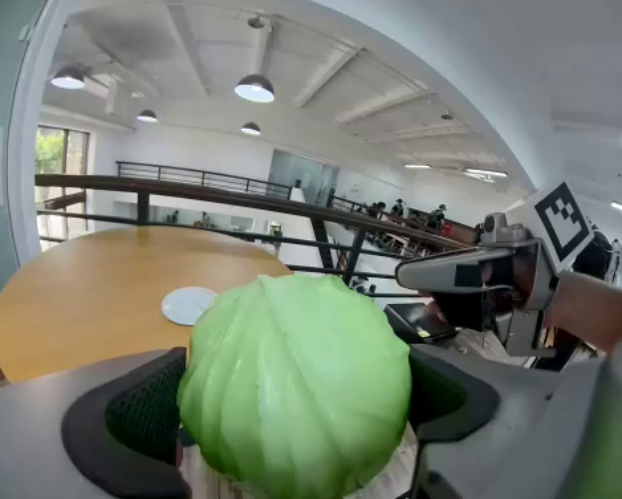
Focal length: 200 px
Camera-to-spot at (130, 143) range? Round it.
4.5 m.
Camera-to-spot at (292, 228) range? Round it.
5.5 m.
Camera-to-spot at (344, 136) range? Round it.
6.6 m.
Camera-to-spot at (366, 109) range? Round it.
4.7 m.
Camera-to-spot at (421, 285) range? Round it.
0.2 m.
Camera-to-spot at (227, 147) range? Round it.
5.8 m.
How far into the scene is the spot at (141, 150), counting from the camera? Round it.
4.8 m.
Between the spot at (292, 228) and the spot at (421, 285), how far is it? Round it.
5.4 m.
